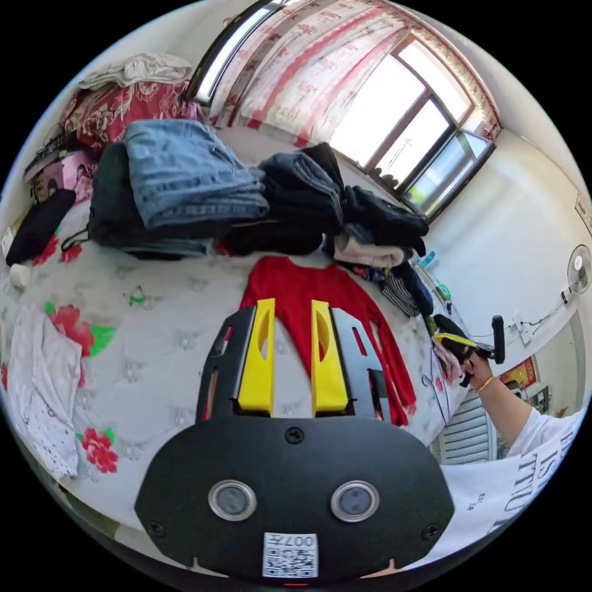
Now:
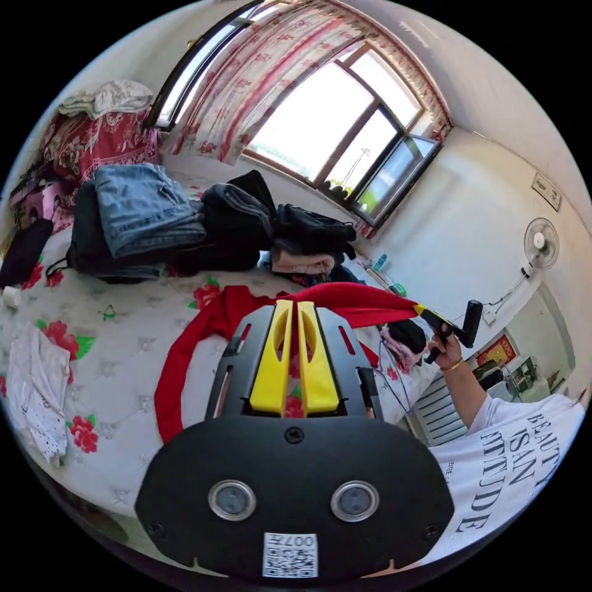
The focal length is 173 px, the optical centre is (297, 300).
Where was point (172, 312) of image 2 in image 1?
[221, 299]
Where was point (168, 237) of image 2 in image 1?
[223, 206]
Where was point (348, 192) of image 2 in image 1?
[398, 182]
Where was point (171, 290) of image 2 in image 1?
[220, 271]
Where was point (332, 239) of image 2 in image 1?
[406, 231]
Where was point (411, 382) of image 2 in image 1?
[451, 395]
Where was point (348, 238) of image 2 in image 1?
[421, 233]
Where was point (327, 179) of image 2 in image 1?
[378, 166]
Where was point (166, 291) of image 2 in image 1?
[213, 273]
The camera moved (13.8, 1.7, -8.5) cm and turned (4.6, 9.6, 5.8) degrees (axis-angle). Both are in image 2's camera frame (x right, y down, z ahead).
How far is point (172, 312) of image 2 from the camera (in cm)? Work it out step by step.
In image 1: (221, 299)
Lens distortion: too large to triangulate
Estimated depth: about 45.8 cm
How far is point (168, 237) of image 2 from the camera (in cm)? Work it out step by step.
In image 1: (223, 206)
Lens distortion: too large to triangulate
Estimated depth: about 40.7 cm
